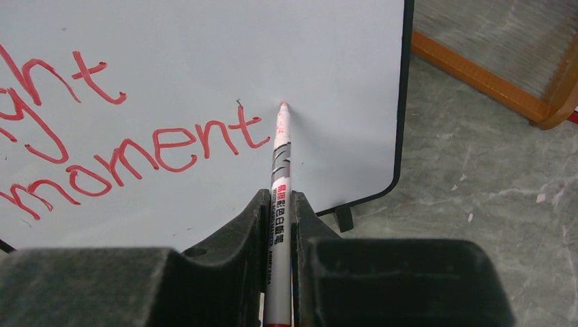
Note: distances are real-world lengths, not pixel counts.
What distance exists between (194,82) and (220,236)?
3.86 inches

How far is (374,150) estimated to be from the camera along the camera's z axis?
217 millimetres

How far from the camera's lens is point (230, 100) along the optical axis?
17.0cm

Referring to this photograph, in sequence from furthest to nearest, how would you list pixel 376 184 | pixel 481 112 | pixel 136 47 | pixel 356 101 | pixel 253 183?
pixel 481 112 > pixel 376 184 > pixel 253 183 > pixel 356 101 > pixel 136 47

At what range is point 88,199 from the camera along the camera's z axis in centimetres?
19.8

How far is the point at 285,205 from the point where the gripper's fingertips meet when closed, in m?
0.019

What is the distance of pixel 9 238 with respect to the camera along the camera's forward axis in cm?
20.6

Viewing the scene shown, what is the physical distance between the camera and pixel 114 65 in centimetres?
14.6

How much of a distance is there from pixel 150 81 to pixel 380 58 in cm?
12.8

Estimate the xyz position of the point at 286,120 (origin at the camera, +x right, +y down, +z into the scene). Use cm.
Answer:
(-0.5, -2.4, 17.3)

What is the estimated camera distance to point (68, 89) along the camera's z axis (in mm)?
149

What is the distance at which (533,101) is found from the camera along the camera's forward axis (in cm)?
29.2

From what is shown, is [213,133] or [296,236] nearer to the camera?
[296,236]

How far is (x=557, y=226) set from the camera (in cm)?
28.4

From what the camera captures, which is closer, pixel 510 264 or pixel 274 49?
pixel 274 49

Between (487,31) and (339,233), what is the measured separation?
28.2cm

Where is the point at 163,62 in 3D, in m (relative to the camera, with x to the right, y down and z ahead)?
(-0.067, -0.051, 0.149)

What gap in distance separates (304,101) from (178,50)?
0.074m

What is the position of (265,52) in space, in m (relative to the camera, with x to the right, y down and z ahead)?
(-0.016, -0.058, 0.155)

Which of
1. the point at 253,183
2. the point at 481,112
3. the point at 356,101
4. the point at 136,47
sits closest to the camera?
the point at 136,47

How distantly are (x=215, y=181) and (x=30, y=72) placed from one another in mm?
113

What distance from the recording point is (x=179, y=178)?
0.200m

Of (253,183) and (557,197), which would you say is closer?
(253,183)

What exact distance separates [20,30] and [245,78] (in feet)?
0.327

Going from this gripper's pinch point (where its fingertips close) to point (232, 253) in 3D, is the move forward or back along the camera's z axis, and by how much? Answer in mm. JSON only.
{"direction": "back", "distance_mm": 71}

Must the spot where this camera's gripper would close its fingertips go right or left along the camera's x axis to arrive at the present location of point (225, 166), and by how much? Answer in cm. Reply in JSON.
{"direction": "left", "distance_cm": 4.1}

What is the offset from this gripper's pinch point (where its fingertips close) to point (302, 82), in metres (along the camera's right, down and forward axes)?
(0.010, -0.065, 0.021)
